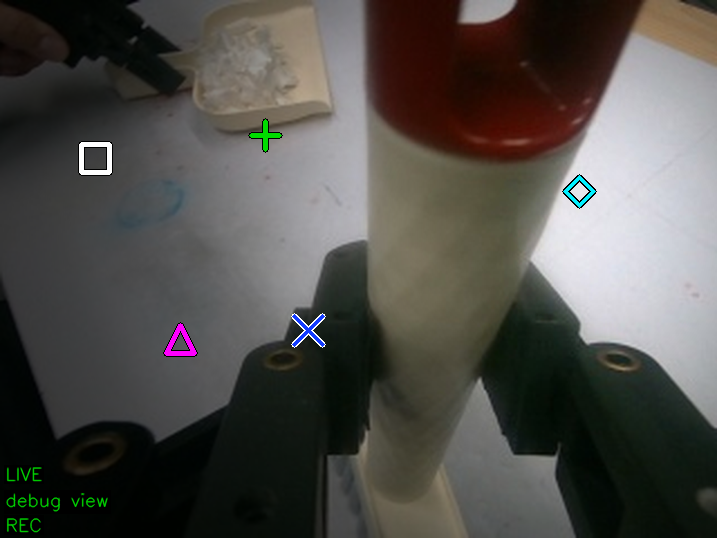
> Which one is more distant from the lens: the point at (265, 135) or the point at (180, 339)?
the point at (265, 135)
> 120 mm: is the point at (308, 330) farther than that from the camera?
no
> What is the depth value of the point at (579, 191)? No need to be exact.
approximately 305 mm
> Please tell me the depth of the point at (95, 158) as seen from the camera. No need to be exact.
approximately 389 mm
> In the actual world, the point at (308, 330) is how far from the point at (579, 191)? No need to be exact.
approximately 278 mm
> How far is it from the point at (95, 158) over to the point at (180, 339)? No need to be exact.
approximately 195 mm
